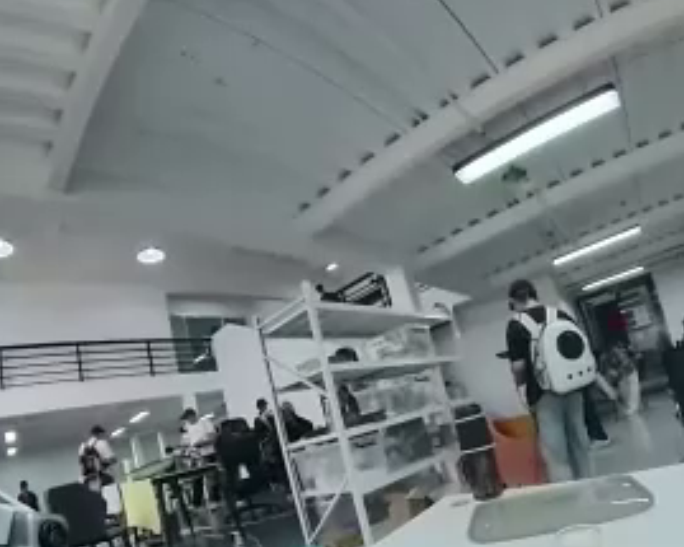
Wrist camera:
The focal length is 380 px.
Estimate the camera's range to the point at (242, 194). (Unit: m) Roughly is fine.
3.16 m
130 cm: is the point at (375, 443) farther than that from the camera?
yes
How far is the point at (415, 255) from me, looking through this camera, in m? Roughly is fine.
4.99 m
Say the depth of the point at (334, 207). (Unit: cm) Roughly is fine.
331 cm
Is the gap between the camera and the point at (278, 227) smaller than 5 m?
yes
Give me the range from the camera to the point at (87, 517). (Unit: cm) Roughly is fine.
190 cm
